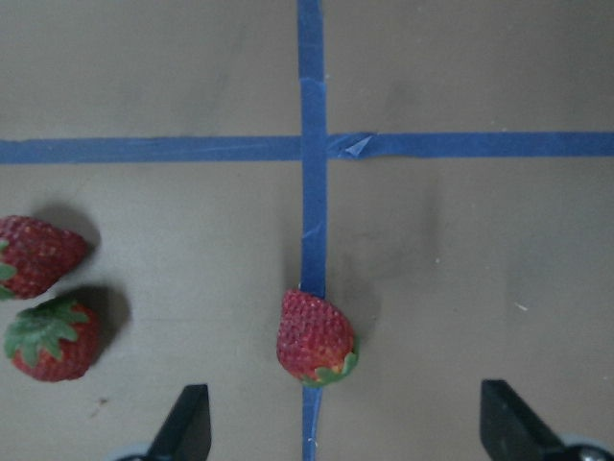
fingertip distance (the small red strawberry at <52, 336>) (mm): 109
